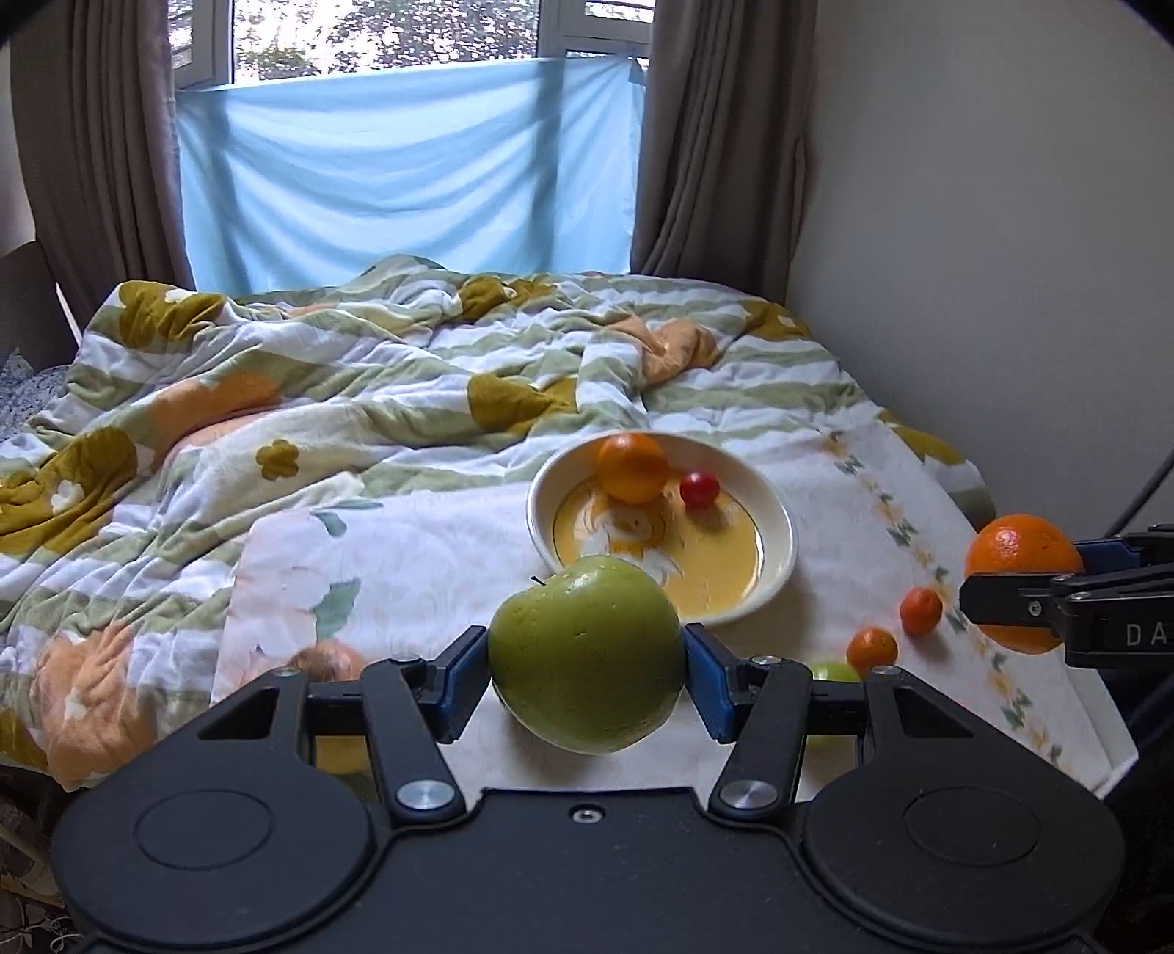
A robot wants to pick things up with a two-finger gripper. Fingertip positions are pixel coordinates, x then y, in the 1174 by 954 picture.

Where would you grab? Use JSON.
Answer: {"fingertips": [[883, 596], [948, 637]]}

